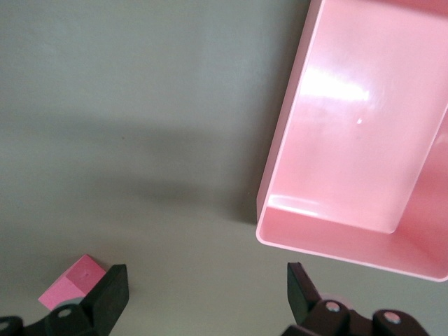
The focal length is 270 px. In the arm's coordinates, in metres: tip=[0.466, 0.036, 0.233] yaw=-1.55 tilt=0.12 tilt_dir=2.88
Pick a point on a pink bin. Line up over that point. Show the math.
Pink bin: at (363, 140)
Where the gripper would land: (221, 173)
Offset right in the picture ≈ 0.200 m
Offset up in the picture ≈ 0.048 m
Picture right, in the arm's axes = (cos(yaw), sin(yaw)) = (cos(-1.55), sin(-1.55)) = (0.021, -1.000)
Picture up, in the arm's axes = (-sin(yaw), cos(yaw)) = (1.000, 0.021)
Move = offset right × picture right + offset up × picture up = 0.200 × (0.021, -1.000) + 0.048 × (1.000, 0.021) = (0.052, -0.199) m
Target = tip + move = (0.466, 0.036) + (0.052, -0.199) = (0.518, -0.163) m
Length of the move = √(0.052² + (-0.199)²) = 0.206 m
Lined up already (within 0.02 m)? 0.206 ≥ 0.02, so no
